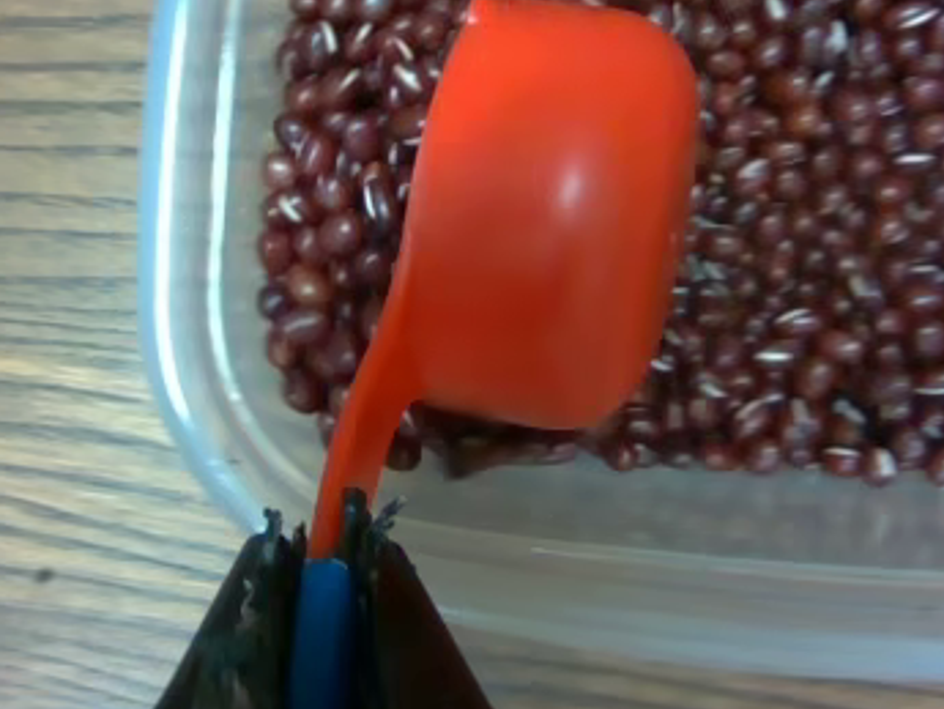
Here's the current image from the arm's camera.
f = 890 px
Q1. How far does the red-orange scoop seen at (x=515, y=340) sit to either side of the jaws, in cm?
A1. 2 right

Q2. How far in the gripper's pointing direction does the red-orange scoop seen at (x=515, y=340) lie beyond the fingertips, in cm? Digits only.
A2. 2

